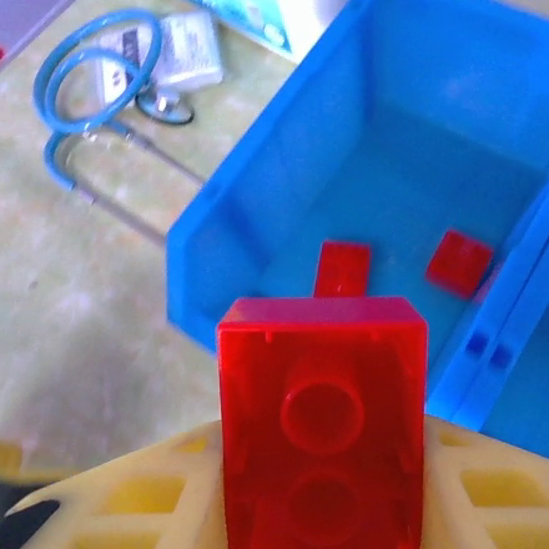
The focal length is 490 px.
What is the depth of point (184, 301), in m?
0.260
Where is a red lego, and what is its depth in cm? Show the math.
Pixel: (325, 373)
Edges: (222, 424), (422, 424)
Size in the image = 422 - 222 = 200 px
Actual size ≈ 3.0 cm
Distance = focal length × actual size / size in the image = 490 × 3.0 / 200 = 7.3 cm
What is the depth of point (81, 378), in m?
0.330
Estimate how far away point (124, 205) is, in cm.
37.3
